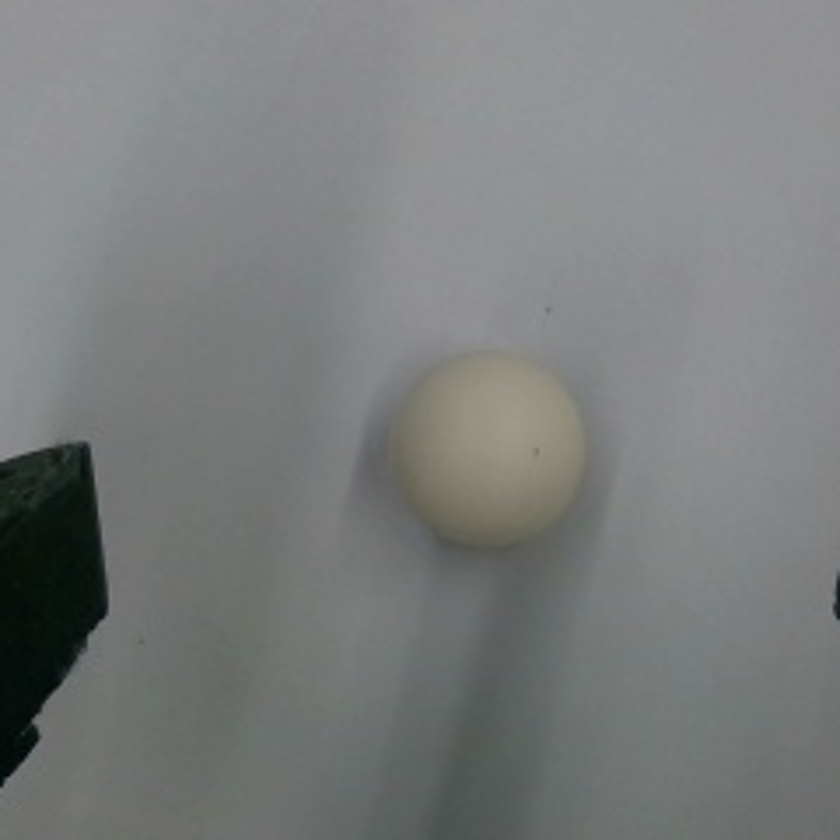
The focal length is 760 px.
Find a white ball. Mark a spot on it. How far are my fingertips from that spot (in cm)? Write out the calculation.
Where the fingertips would meet: pixel (467, 470), depth ≈ 11.4 cm
White ball: pixel (488, 428), depth ≈ 14.3 cm
Forward = object depth - fingertip depth = 14.3 - 11.4 = 2.9 cm
Right of the fingertips ≈ 0.6 cm
Down from the fingertips ≈ -0.6 cm
Straight-line distance = sqrt(forward^2 + right^2 + down^2) = sqrt(2.9^2 + 0.6^2 + (-0.6)^2) = 3.0 cm
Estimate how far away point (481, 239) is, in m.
0.19
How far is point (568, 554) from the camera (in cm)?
17.5
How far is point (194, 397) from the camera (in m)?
0.20
